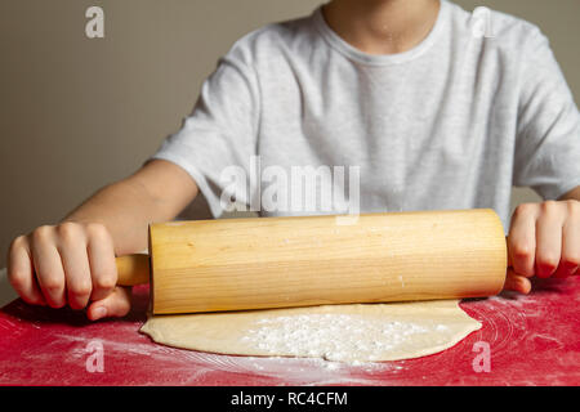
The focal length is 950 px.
distance camera the dough at 321,331
Answer:
around 0.742m
